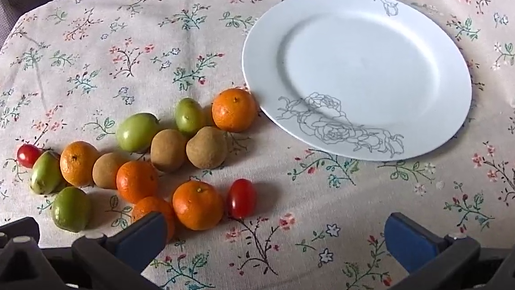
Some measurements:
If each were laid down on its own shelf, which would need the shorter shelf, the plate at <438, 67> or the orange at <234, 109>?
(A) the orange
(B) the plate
A
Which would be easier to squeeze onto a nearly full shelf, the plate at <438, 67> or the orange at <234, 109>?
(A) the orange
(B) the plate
A
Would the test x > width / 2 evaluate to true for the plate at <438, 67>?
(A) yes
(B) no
A
